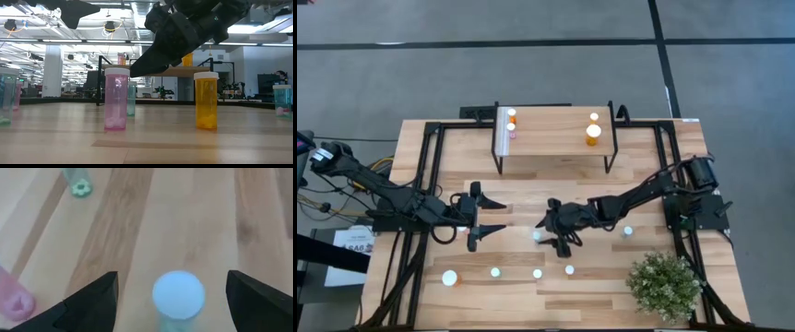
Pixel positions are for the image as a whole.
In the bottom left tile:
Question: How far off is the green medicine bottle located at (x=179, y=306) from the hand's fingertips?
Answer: That's about 0.7 inches.

